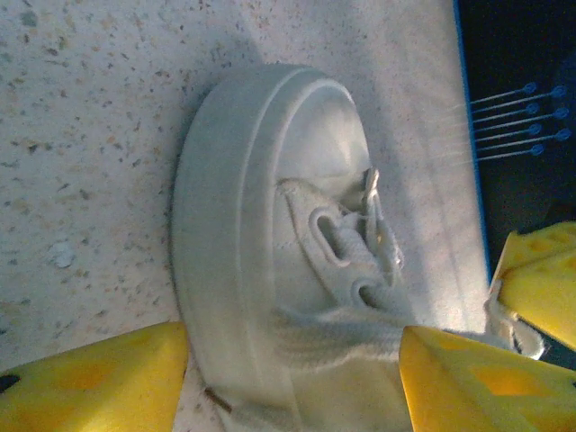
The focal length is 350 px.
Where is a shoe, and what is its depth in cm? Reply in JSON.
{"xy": [286, 256], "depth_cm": 12.2}
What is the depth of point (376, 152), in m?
0.293
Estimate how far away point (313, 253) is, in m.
0.126
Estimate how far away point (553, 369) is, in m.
0.067
